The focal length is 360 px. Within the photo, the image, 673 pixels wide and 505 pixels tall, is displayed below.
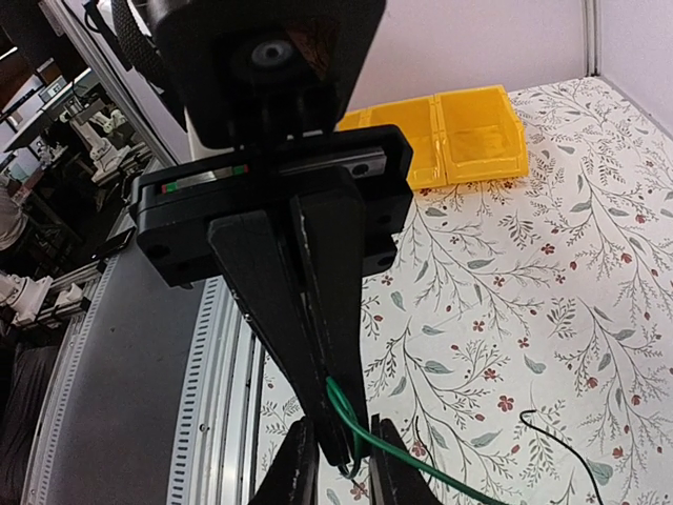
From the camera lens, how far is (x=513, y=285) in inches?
15.01

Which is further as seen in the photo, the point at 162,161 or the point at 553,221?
the point at 162,161

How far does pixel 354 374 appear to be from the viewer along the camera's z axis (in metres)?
0.096

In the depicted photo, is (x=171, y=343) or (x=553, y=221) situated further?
(x=171, y=343)

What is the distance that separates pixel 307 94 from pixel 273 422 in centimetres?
39.4

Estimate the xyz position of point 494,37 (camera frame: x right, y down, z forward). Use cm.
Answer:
(31.9, -43.3, 59.3)

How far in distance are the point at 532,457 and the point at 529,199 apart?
1.093ft

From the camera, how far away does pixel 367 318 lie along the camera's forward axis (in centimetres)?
42.9

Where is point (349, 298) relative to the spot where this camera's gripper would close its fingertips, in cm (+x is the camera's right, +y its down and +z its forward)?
(0.2, -3.9, 0.6)

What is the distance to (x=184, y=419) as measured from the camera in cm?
42.0

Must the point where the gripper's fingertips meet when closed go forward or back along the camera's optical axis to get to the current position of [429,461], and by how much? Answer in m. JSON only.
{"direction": "forward", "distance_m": 0.203}

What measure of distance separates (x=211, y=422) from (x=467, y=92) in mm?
623

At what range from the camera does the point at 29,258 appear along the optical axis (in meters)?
2.377

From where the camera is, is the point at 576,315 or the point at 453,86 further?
the point at 453,86

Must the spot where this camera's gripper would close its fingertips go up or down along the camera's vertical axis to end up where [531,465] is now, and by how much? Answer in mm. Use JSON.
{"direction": "down", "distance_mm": 145}

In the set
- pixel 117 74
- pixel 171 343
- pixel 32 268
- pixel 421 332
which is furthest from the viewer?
pixel 32 268

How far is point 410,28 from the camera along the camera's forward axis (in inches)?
23.40

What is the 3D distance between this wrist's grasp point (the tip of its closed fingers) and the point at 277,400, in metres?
0.337

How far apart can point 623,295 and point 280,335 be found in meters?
0.402

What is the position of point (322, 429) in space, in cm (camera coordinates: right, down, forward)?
(-0.4, 4.9, 9.1)

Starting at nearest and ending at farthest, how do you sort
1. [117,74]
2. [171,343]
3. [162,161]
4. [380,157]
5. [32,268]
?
[380,157]
[171,343]
[117,74]
[162,161]
[32,268]

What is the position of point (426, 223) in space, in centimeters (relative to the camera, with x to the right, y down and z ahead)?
(12.3, -3.8, 48.9)

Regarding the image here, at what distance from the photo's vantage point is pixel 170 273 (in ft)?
0.405

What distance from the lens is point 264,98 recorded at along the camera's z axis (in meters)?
0.064

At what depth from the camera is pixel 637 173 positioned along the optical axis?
0.395 meters

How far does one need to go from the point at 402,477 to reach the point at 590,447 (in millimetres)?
313

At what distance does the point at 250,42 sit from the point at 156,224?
6.8cm
